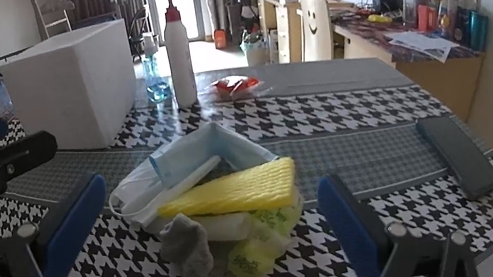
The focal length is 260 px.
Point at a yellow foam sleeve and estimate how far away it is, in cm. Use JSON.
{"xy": [264, 186], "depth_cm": 18.2}
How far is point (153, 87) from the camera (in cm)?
47.4
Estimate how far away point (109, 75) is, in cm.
38.2
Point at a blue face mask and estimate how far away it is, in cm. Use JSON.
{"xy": [179, 160], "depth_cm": 25.7}
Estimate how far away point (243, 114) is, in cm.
39.9
